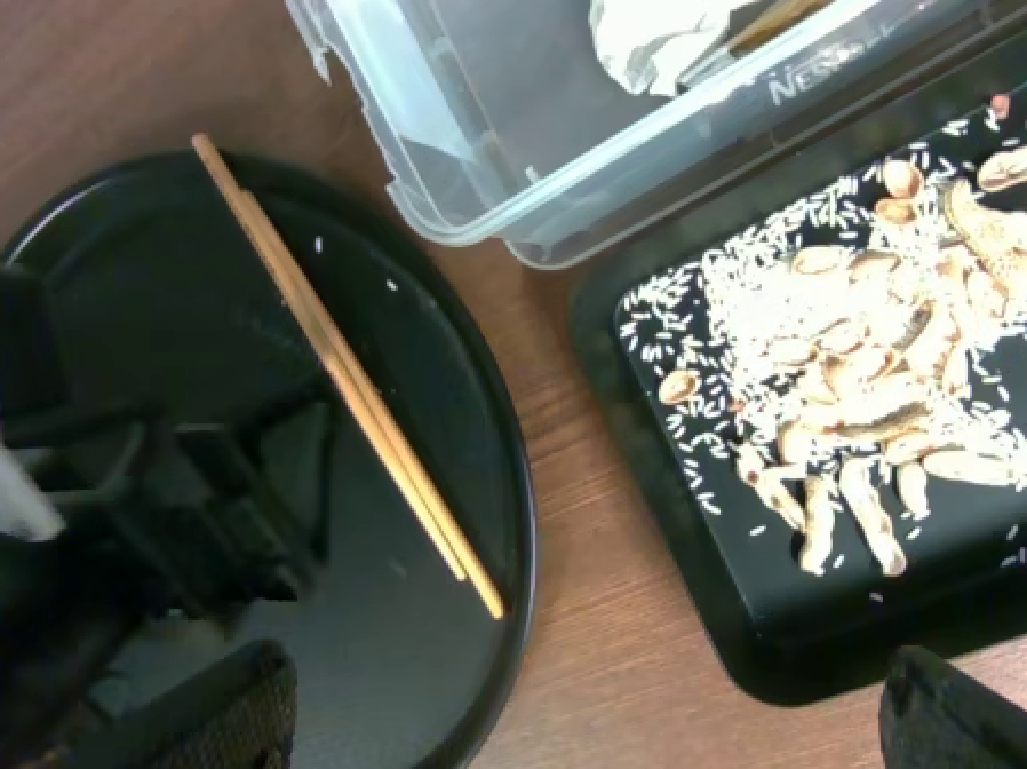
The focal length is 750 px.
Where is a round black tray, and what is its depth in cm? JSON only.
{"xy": [181, 339], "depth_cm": 38.9}
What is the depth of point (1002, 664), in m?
0.294
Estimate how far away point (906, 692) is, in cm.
8.7
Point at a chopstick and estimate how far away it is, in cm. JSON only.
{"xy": [339, 358], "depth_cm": 35.1}
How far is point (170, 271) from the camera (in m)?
0.386
